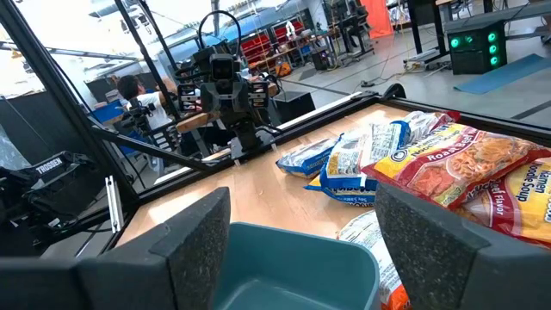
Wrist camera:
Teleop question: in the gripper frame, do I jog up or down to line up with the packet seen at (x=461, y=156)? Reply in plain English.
In the gripper's own frame, pointing straight at the packet seen at (x=461, y=156) requires the gripper to move down.
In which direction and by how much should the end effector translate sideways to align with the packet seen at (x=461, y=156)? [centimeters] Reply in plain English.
Laterally, the packet seen at (x=461, y=156) lies away from the gripper tips by 18.6cm right.
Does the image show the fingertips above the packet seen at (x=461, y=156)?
No.
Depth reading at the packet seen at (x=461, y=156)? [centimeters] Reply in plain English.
From the lens, the packet seen at (x=461, y=156) is about 29.4cm away.
